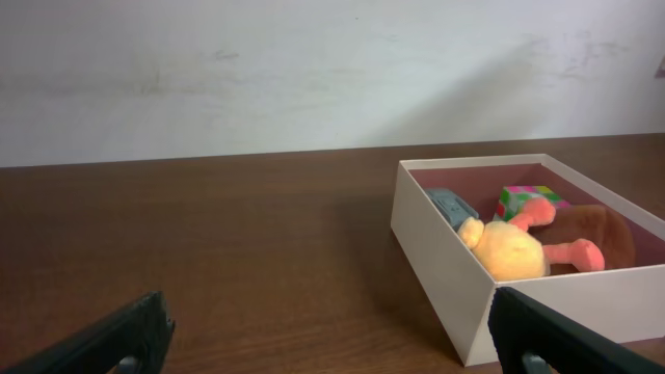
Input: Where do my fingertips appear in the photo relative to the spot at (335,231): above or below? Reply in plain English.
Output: In the photo, the fingertips are below the spot at (335,231).
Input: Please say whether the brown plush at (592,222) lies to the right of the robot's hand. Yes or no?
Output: yes
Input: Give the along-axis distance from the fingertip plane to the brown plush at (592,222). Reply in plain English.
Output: 18.5 centimeters ahead.
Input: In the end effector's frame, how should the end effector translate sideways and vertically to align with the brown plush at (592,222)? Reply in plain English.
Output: Move the gripper 23.3 centimeters right and 8.8 centimeters down.
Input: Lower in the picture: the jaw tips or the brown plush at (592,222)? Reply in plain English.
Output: In the picture, the jaw tips appear lower than the brown plush at (592,222).
